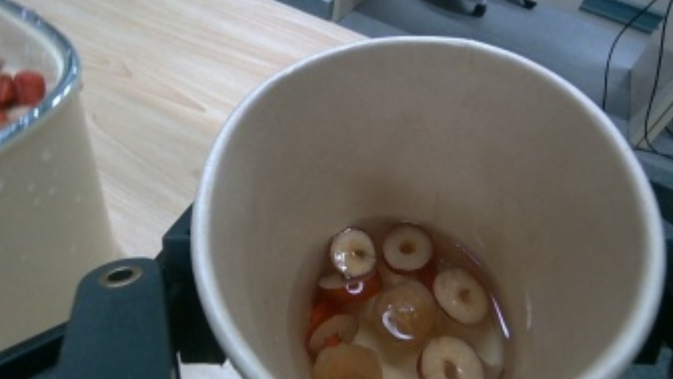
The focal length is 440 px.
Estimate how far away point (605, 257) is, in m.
0.077
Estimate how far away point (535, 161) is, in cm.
9.6
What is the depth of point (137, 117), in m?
0.312
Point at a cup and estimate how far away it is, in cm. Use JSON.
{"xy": [423, 131], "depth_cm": 11.7}
